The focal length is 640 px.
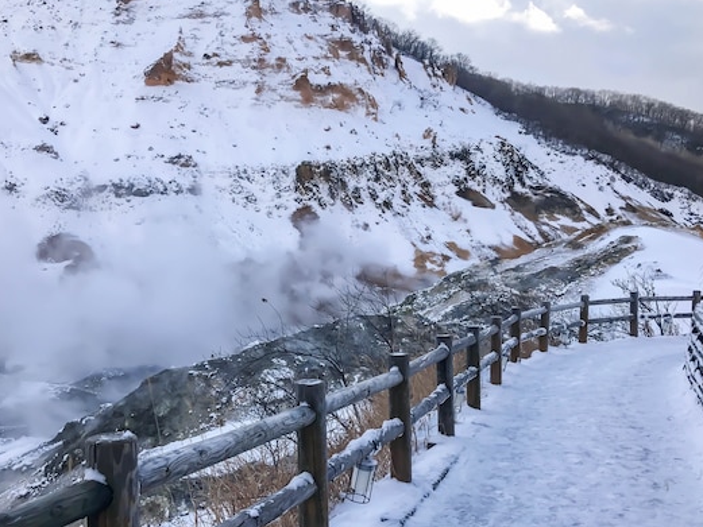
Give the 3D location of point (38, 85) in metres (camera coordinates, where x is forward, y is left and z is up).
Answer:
(32.07, 15.83, 9.00)

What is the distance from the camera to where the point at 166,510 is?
8097 mm

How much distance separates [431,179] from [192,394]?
26.4 m

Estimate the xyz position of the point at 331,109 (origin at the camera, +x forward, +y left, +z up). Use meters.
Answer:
(37.59, 1.20, 8.98)

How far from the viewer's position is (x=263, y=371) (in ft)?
40.1

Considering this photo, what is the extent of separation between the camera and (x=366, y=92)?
40054mm

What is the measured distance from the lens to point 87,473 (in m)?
2.10

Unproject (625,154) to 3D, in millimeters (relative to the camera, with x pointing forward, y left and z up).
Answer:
(69196, -29047, 11572)

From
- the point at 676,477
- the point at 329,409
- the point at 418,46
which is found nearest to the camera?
the point at 329,409

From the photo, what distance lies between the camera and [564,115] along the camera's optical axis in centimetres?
7777

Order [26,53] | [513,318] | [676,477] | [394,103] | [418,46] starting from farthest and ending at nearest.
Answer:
[418,46] → [394,103] → [26,53] → [513,318] → [676,477]

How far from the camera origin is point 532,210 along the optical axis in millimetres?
37445

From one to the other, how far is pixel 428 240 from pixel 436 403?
25.8 meters

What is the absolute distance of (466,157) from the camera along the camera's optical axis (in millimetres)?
39850

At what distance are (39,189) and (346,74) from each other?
21049mm

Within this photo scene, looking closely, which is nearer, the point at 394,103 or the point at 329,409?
the point at 329,409

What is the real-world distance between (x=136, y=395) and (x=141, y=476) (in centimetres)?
1143

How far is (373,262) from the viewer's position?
28280 millimetres

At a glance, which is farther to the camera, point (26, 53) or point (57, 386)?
point (26, 53)

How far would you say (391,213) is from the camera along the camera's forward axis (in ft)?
108

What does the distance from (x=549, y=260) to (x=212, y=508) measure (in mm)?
23853

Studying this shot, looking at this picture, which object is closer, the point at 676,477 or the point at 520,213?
the point at 676,477

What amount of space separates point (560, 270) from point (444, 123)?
864 inches
